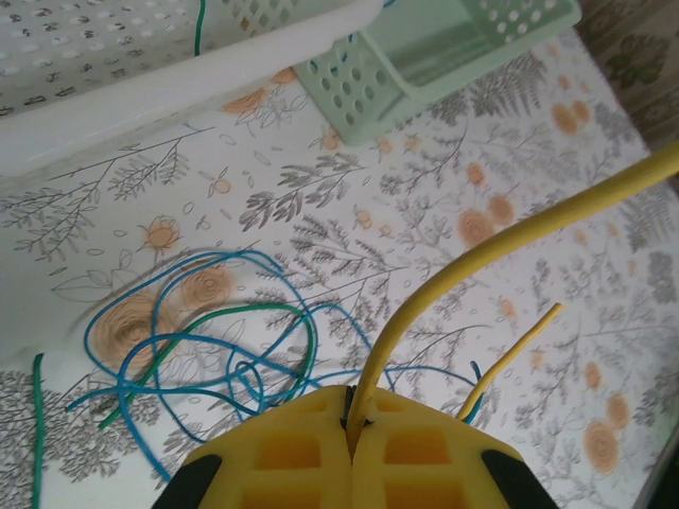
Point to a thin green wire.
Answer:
[248, 308]

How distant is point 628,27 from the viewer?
527mm

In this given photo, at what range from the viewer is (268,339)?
24.2 cm

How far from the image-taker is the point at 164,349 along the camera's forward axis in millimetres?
213

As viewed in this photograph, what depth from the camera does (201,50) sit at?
27.1cm

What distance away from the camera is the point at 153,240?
0.230 m

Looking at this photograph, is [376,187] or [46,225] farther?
[376,187]

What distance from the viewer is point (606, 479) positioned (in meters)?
0.326

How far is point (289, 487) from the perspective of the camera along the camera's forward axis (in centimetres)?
5.8

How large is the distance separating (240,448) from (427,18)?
0.427 metres

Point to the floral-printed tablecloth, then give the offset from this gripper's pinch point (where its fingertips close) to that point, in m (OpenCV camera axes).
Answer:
[446,180], offset (0.084, -0.096, 0.251)

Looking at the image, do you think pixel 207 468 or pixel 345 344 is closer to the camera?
pixel 207 468

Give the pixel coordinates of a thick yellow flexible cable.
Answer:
(477, 255)

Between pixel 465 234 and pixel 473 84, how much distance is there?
16.5 centimetres

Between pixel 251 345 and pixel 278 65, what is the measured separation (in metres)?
0.149

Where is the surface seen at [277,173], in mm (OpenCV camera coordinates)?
(-44, -55, 276)

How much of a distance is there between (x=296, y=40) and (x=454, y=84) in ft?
0.391

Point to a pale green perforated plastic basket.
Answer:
(403, 74)

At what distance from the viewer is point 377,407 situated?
0.080m

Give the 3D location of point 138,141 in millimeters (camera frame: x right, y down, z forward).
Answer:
(-120, -67, 241)

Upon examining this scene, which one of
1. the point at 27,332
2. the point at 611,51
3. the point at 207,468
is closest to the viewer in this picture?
the point at 207,468

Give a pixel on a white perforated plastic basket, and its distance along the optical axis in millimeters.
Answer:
(159, 95), 144 millimeters
